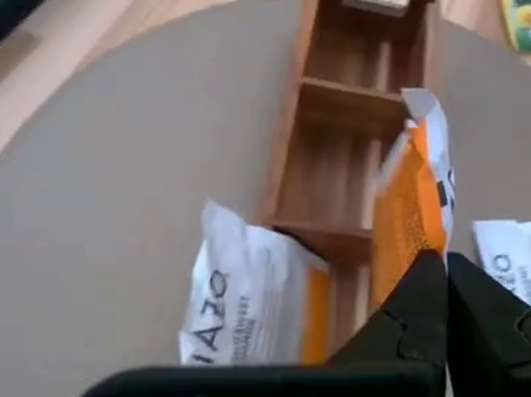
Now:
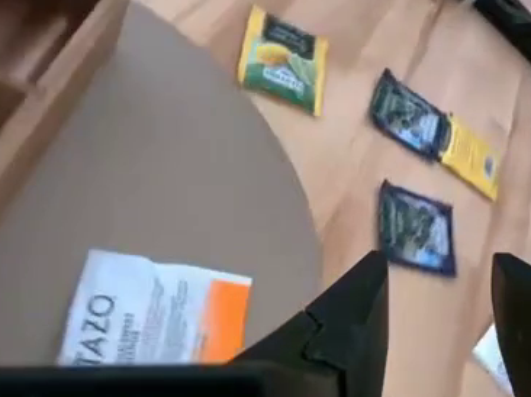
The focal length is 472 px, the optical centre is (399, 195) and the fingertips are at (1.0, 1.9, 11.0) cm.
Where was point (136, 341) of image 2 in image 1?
out of view
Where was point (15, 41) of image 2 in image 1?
[364, 73]
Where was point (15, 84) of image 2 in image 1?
[394, 98]
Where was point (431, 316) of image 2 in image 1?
out of view
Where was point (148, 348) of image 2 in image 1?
out of view
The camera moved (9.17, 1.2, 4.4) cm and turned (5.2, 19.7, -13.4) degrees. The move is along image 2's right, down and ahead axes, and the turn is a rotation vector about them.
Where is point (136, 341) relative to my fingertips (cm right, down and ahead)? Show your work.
Same point in image 1: out of view, so can't triangulate
Estimated depth ≈ 21.9 cm
Right of the camera ≈ -12.4 cm
Down from the camera ≈ 6.9 cm
From the fingertips = (right, down, depth) - fingertips = (-12.4, 6.9, 21.9) - (1.0, 1.9, 11.0) = (-13.4, 5.0, 10.9) cm
Is that point where the fingertips would close? no
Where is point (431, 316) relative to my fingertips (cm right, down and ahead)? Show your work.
Same point in image 1: out of view, so can't triangulate
Estimated depth ≈ 34.5 cm
Right of the camera = (x - centre x) × depth / focal length = (431 - 399) × 34.5 / 472 = 2.3 cm
Down from the camera = (y - centre y) × depth / focal length = (316 - 195) × 34.5 / 472 = 8.8 cm
From the fingertips = (right, down, depth) - fingertips = (2.3, 8.8, 34.5) - (1.0, 1.9, 11.0) = (1.3, 6.9, 23.5) cm
Is that point where the fingertips would close? no
